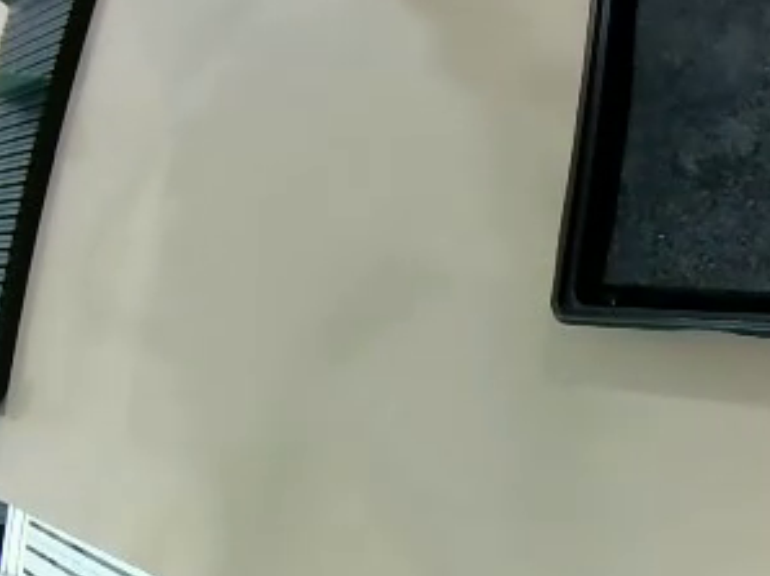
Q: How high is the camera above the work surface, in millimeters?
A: 370 millimeters.
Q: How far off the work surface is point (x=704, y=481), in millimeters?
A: 0 millimeters.
